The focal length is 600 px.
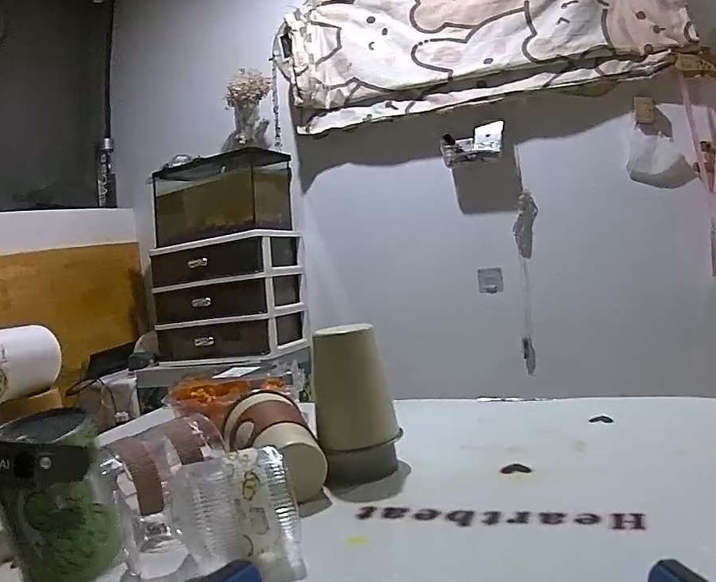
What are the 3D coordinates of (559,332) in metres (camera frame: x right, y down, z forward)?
(0.441, 0.084, 1.260)

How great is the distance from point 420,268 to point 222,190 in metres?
0.50

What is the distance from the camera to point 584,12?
1159 mm

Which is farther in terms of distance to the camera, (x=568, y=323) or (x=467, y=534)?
(x=568, y=323)

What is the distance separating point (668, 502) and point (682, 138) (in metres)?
1.00

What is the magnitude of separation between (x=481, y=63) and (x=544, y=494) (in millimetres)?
1072

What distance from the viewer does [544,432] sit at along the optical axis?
0.57 m

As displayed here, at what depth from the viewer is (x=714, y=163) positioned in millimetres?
1083

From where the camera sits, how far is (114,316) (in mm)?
1583

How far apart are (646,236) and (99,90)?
5.238 ft

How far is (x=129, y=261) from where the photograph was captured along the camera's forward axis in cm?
166.4

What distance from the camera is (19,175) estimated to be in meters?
1.38

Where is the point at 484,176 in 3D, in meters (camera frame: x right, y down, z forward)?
(0.274, -0.262, 1.302)

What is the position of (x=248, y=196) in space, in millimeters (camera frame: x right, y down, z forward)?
(-249, -220, 1334)

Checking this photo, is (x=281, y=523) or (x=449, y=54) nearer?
(x=281, y=523)

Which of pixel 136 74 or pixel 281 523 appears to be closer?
pixel 281 523

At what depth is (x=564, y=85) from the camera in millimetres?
1187

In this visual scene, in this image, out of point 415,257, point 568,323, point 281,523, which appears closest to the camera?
point 281,523

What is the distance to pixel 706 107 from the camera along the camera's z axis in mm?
1080

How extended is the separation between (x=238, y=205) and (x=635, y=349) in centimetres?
94.4

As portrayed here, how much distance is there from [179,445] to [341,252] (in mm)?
1017

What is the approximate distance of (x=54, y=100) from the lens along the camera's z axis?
1.50 metres

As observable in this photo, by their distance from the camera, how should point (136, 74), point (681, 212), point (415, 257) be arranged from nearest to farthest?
1. point (681, 212)
2. point (415, 257)
3. point (136, 74)
